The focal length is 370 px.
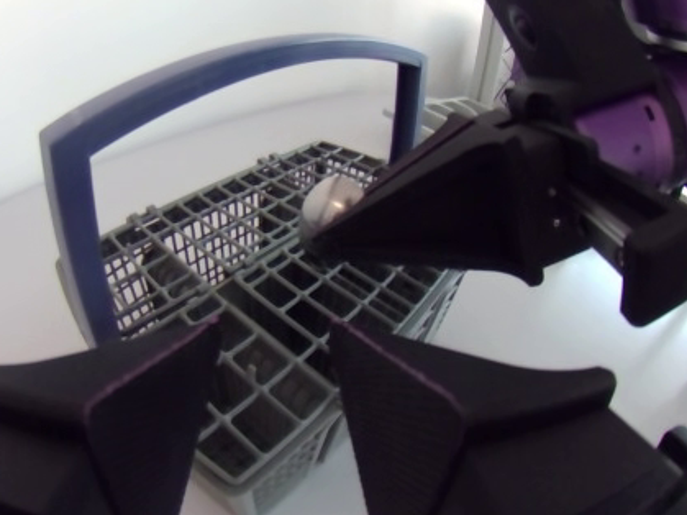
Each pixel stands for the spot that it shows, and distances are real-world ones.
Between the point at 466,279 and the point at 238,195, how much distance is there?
0.249 metres

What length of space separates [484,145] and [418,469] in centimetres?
8.9

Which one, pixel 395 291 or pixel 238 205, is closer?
pixel 395 291

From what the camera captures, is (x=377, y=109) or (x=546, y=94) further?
(x=377, y=109)

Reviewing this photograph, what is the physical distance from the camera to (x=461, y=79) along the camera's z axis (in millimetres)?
1270

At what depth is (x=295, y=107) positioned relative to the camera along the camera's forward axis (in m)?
0.695

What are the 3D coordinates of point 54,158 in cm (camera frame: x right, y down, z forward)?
(-6.7, -2.3, 6.6)

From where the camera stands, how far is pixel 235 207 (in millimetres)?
208

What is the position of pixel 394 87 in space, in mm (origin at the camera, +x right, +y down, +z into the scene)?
(159, -474, 974)

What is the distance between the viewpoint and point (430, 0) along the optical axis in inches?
35.22

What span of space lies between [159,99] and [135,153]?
500 millimetres

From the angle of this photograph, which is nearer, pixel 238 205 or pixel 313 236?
pixel 313 236

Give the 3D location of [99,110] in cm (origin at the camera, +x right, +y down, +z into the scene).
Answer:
(-5.9, -3.6, 7.1)

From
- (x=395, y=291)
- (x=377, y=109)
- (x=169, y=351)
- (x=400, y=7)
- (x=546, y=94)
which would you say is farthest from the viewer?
(x=400, y=7)

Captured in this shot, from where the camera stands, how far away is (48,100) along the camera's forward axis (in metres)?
0.357

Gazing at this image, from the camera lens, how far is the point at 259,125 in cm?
60.7

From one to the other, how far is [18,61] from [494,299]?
636 mm

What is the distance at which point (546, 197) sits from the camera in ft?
0.338

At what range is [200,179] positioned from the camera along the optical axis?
0.445m

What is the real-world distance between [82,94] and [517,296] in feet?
2.000

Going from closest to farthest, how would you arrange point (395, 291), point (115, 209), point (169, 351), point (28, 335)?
point (169, 351) < point (395, 291) < point (28, 335) < point (115, 209)

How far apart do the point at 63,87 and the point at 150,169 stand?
0.184 meters

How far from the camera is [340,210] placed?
0.459ft
